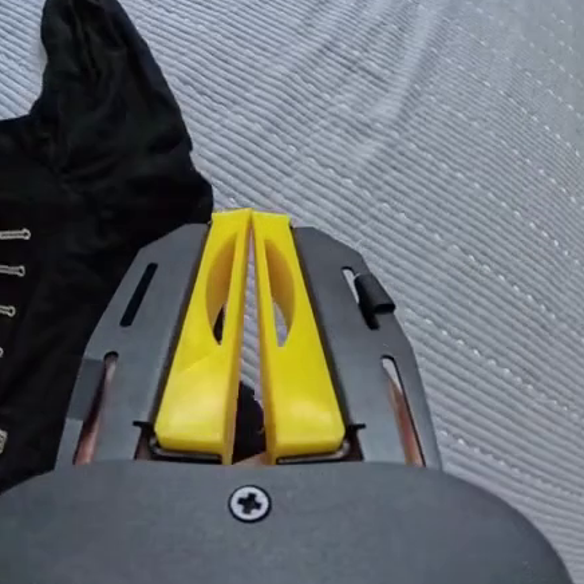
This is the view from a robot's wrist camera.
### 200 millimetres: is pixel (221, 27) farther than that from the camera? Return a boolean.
True

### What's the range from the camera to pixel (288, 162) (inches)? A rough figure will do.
11 inches.

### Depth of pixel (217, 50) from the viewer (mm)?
Depth: 291 millimetres.

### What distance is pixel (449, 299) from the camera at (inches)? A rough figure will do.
It's roughly 12 inches from the lens.

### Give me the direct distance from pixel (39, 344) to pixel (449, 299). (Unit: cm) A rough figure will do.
It comes to 31 centimetres.

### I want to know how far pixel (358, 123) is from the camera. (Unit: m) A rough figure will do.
I'd estimate 0.31 metres.

